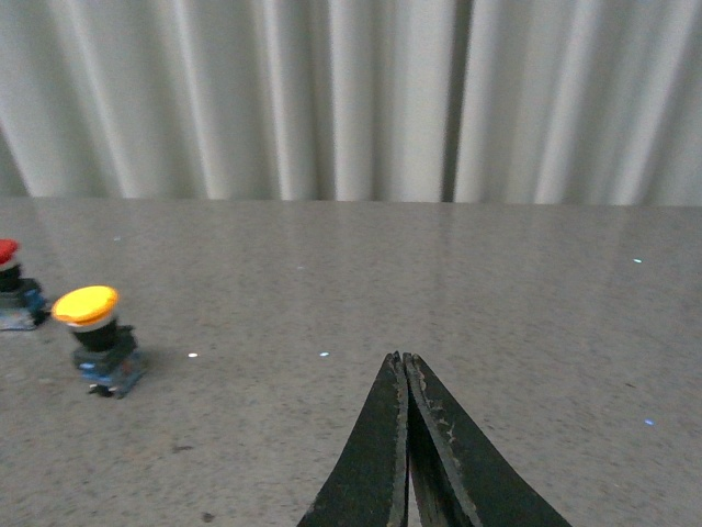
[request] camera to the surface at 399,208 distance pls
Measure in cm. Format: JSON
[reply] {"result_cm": 61.4}
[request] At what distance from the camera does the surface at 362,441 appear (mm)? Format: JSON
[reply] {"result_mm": 70}
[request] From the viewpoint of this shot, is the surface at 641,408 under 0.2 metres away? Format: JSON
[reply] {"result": false}
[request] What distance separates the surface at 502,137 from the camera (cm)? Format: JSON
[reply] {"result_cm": 59.6}
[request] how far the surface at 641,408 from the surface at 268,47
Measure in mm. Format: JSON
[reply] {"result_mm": 564}
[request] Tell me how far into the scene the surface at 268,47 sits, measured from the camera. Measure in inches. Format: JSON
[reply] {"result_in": 22.4}
